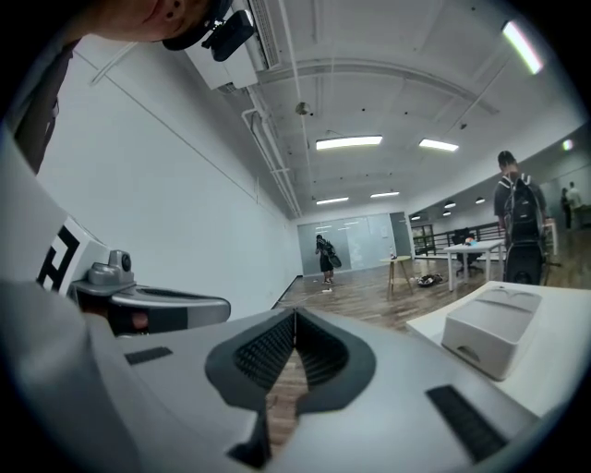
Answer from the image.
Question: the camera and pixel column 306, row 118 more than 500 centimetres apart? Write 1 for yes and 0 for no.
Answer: 0

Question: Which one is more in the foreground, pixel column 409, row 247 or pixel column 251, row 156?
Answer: Pixel column 251, row 156

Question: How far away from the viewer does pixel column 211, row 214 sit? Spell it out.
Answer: One hundred thirty-four centimetres

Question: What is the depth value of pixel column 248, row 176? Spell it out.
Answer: Two hundred thirty-one centimetres

